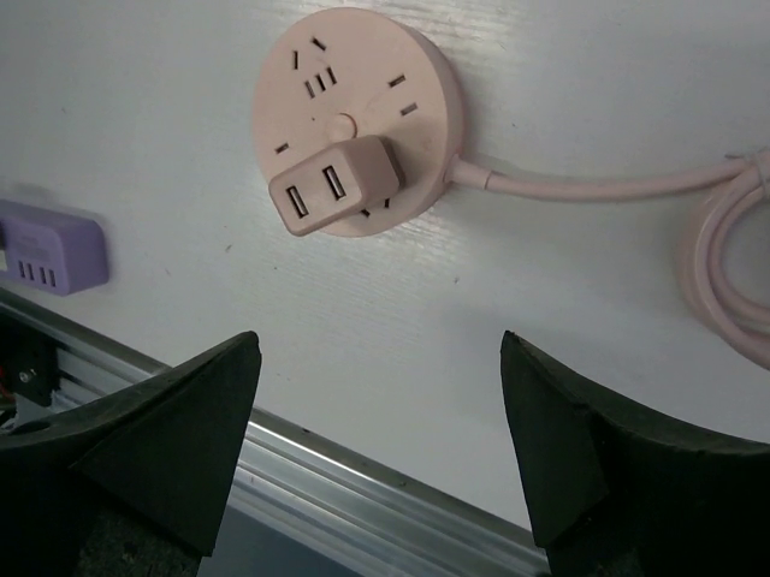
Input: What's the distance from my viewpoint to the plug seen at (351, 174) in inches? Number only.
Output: 6.8
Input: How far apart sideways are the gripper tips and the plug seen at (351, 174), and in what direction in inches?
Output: left: 0.4
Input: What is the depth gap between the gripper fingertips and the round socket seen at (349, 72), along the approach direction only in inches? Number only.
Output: 4.8
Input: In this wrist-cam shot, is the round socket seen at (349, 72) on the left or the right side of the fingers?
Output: left
